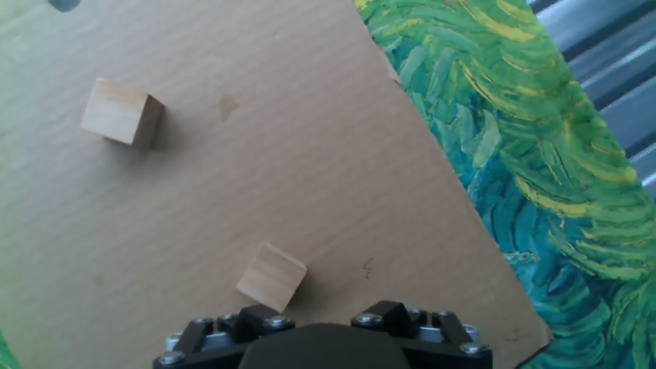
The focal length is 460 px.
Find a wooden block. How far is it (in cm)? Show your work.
Position in the image: (124, 111)
Opposite edges: (113, 139), (131, 88)
Apparent size = sqrt((131 - 113)^2 + (139 - 88)^2) = 54 px
Actual size: about 3.0 cm
Distance = focal length * actual size / apparent size = 460 * 3.0 / 54 = 25.6 cm
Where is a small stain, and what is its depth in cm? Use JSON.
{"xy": [229, 106], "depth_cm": 29.3}
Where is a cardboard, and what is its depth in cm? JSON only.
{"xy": [294, 159], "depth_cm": 29.4}
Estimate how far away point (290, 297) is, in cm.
26.1
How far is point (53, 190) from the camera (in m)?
0.284
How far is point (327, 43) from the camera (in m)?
0.300
